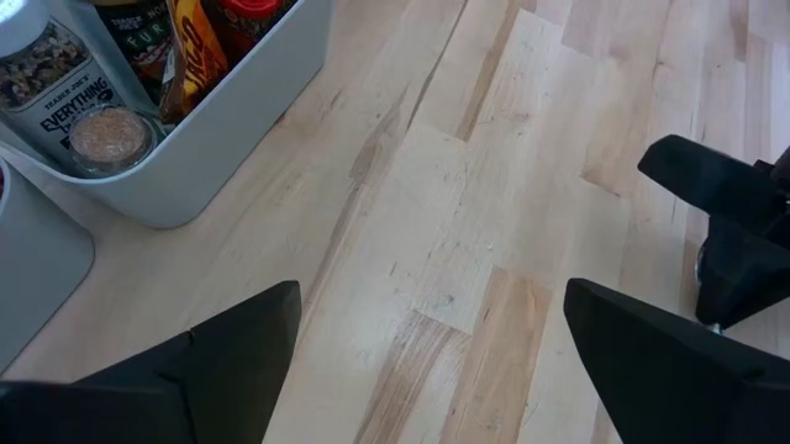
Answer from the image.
finger-to-brown packet at (195, 69) gap (cm) = 15.6
